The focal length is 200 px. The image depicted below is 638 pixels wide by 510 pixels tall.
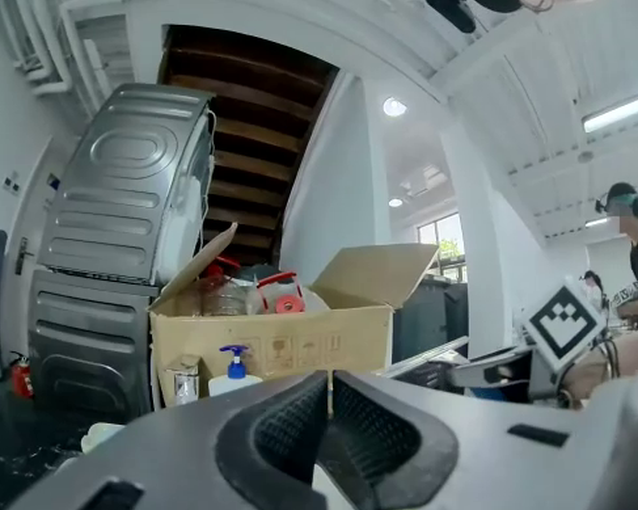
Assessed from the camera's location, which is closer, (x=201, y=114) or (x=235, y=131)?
(x=201, y=114)

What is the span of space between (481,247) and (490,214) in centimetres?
22.9

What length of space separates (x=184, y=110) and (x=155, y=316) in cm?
82.4

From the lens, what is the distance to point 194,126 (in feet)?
2.15

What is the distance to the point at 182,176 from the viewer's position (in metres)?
0.65

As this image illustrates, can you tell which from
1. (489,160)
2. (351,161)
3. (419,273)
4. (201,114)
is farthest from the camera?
(489,160)

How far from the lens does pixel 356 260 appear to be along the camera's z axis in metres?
0.84

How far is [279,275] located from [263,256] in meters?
2.04

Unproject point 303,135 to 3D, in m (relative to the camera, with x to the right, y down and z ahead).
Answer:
(-0.141, -1.053, 1.615)

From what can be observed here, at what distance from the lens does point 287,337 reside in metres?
0.36

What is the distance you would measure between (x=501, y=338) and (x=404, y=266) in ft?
3.17

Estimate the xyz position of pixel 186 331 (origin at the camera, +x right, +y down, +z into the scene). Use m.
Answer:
(-0.239, 0.133, 0.303)

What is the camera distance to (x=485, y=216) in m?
1.08

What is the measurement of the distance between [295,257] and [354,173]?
1028 mm

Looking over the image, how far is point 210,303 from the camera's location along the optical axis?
2.012 feet

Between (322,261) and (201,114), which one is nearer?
(201,114)

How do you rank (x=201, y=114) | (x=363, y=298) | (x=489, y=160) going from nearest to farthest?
1. (x=363, y=298)
2. (x=201, y=114)
3. (x=489, y=160)

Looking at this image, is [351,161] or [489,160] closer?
[351,161]

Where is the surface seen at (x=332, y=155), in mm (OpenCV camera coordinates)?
(96, -757, 1423)

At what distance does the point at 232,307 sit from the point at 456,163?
5.860 ft

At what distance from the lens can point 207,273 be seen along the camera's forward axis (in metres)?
0.69

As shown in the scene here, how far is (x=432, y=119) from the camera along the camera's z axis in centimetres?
139.2

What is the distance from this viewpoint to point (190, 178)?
72.2cm
